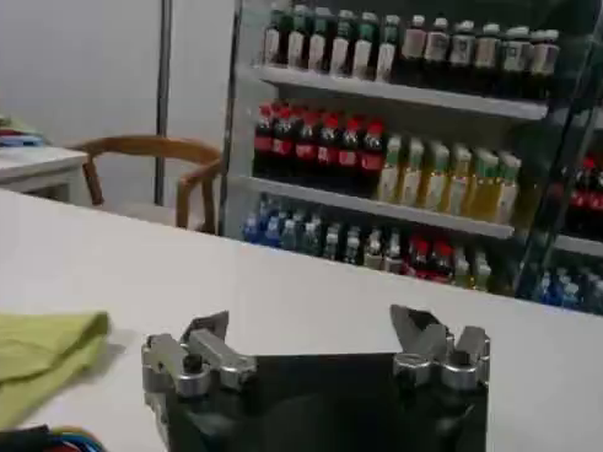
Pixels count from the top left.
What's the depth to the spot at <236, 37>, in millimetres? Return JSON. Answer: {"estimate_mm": 1184}
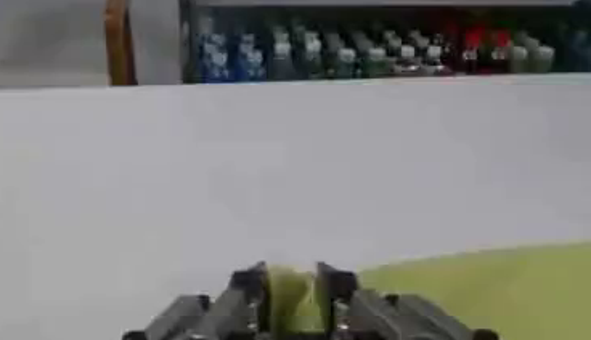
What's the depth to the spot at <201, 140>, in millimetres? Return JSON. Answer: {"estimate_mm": 341}
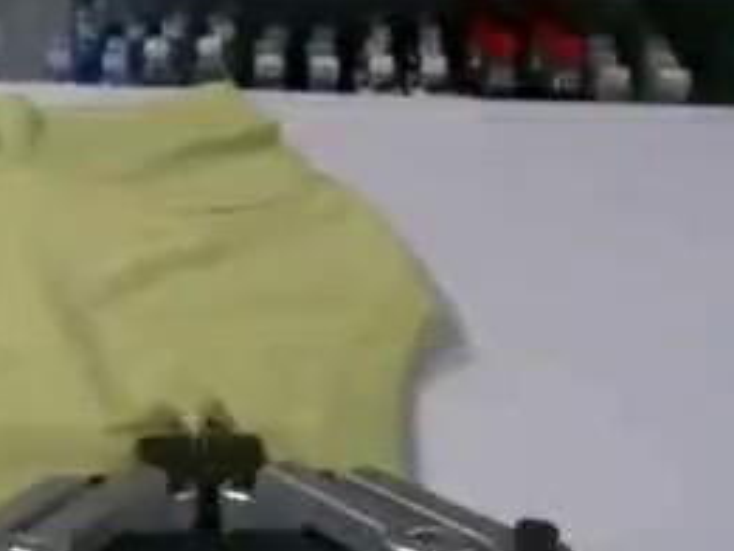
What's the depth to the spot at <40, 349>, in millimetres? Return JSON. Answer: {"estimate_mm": 278}
